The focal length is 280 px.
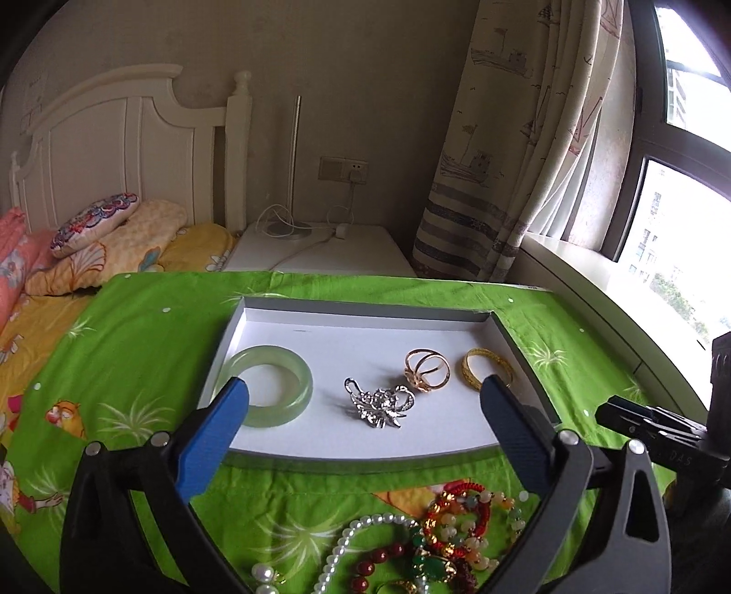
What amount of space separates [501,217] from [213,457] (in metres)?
0.77

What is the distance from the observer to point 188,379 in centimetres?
20.9

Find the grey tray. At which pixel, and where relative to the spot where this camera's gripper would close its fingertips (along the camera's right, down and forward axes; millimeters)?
(365, 452), offset (1, 77, 57)

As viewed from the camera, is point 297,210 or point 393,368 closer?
point 393,368

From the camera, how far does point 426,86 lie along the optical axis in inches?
30.75

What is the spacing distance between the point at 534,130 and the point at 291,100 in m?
0.75

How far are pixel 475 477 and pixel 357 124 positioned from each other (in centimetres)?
101.1

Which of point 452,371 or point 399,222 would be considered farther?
point 399,222

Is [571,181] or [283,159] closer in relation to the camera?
[571,181]

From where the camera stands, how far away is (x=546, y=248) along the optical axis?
514 millimetres

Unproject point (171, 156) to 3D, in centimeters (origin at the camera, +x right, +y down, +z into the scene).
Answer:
(-68.4, -51.0, 72.7)

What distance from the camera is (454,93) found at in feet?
2.62

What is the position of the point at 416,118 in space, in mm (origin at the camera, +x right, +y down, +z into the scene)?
(188, -658, 851)

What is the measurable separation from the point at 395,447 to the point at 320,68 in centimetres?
104.5

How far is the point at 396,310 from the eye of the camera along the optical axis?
11.99 inches

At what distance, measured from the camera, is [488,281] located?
622 mm

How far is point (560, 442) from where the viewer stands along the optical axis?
0.06 metres

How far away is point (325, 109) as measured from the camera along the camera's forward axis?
0.80 meters
